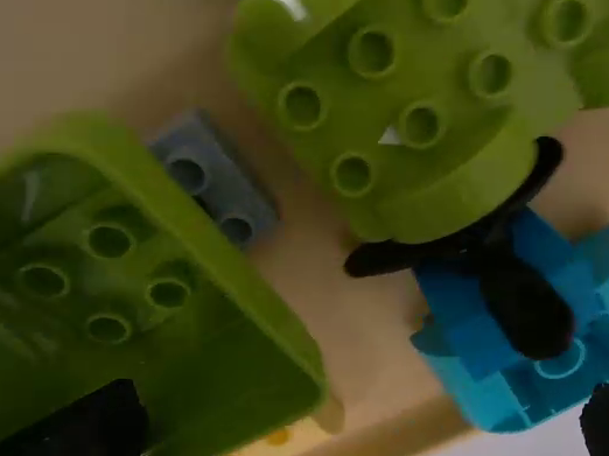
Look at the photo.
Input: Side offset from my fingertips to the green tub block at 223,345 (inches)?
Output: 1.3 left
Input: Does the hand's line of travel pass the blue block at 462,323 at a distance of 0.4 inches or less? Yes or no?
Output: no
Input: What's the approach-axis offset to the green tub block at 223,345 from the fingertips (inches)?
Output: 0.6
